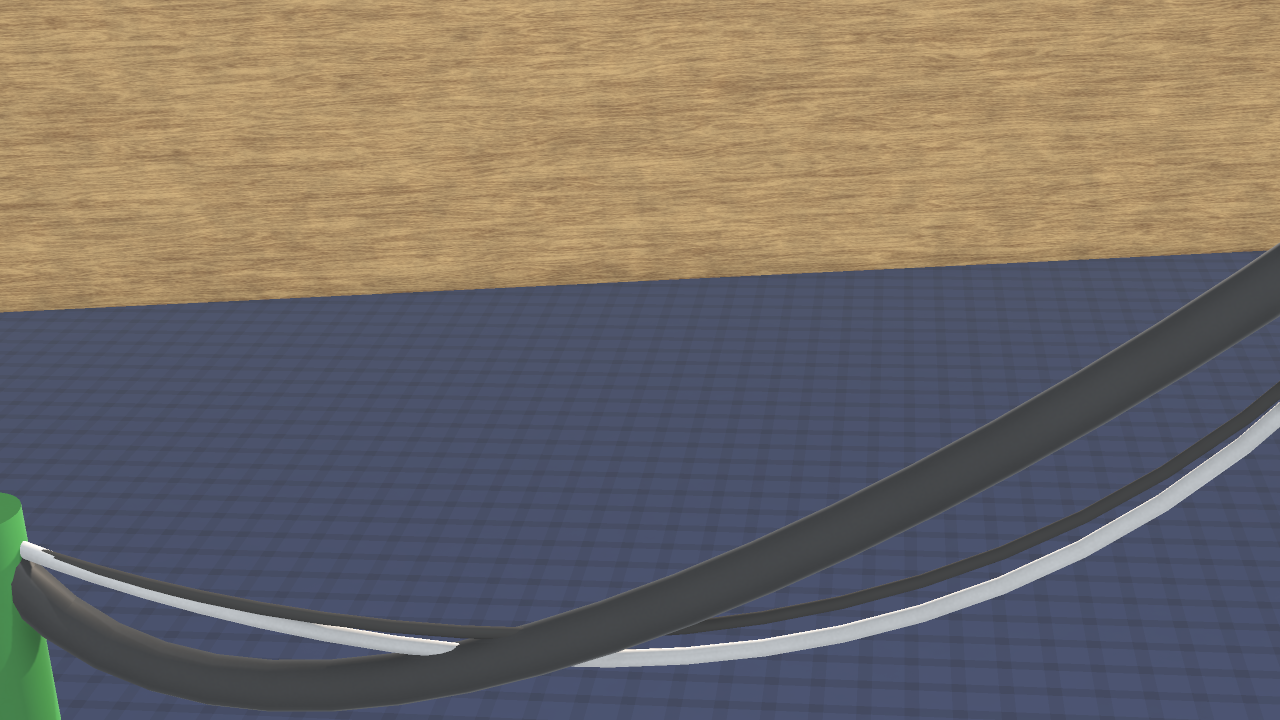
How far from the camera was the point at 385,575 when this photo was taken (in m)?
2.477

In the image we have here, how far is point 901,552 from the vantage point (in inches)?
97.67

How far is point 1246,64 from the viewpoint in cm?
341.9

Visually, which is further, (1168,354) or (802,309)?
(802,309)

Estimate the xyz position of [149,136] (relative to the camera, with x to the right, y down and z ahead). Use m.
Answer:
(-0.913, -0.416, 3.394)

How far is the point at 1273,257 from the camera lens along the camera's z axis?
14.68 inches

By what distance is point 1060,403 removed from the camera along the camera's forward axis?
387 millimetres

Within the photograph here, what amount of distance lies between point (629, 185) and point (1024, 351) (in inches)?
32.33

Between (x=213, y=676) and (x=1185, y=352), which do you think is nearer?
(x=1185, y=352)

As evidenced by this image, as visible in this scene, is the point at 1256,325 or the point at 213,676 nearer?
the point at 1256,325

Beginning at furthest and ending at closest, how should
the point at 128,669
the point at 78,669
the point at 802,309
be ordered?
the point at 802,309 → the point at 78,669 → the point at 128,669

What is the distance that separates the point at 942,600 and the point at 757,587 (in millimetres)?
42

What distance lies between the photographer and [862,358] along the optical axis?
3128 mm

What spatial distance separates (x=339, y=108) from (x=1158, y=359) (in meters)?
3.116

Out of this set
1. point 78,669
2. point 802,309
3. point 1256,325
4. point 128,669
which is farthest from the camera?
point 802,309

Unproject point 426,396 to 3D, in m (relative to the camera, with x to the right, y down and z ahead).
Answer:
(-0.357, 0.061, 3.048)

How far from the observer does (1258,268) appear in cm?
37.4

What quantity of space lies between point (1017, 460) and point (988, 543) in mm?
2153

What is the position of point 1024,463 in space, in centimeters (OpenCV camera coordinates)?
(8.3, 2.2, 39.2)

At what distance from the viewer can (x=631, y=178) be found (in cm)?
345.9

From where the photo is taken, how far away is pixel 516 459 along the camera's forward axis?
2804 millimetres

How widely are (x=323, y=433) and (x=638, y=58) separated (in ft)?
3.135

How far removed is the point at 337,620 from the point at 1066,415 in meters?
0.174
